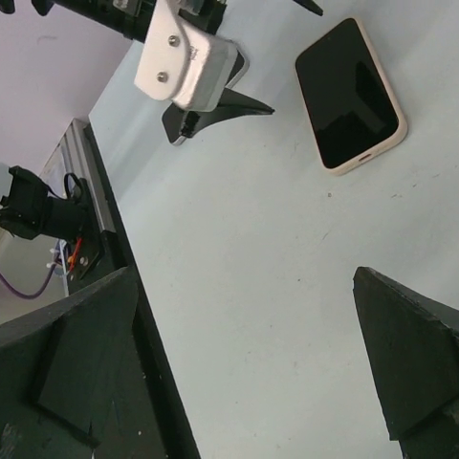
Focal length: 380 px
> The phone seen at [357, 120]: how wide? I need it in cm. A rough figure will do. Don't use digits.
seven centimetres
